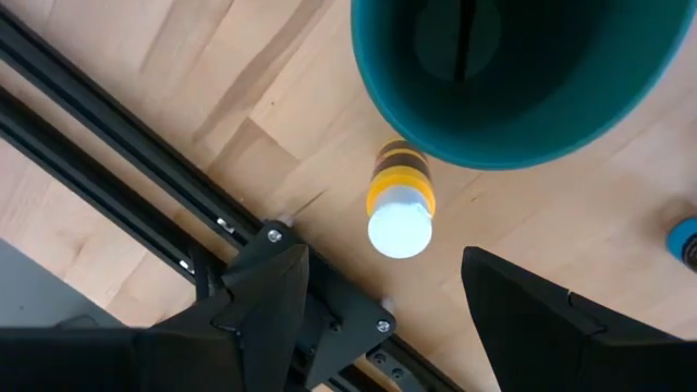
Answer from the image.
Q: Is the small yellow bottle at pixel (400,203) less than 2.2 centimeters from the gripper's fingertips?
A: No.
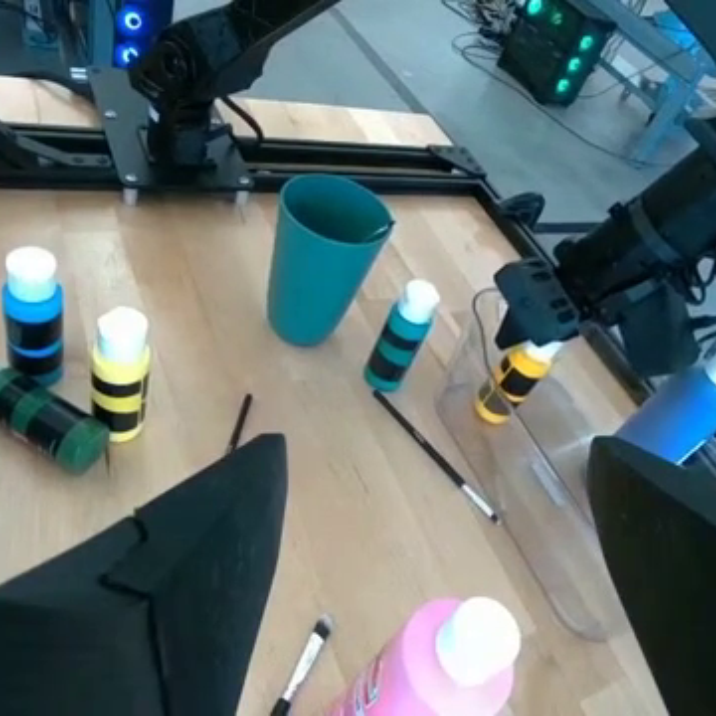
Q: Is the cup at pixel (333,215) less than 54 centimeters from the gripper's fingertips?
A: Yes.
